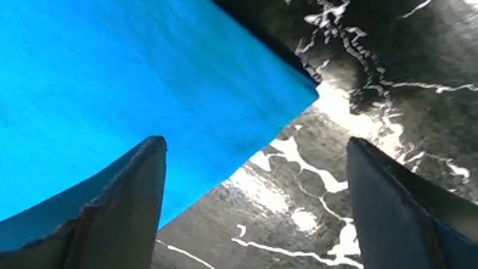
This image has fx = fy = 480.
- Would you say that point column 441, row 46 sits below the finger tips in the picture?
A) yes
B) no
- B) no
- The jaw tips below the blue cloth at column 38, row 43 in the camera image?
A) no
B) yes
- B) yes
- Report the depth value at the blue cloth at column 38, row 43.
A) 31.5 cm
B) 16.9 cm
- B) 16.9 cm
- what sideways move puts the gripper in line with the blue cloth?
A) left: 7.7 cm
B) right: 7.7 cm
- A) left: 7.7 cm
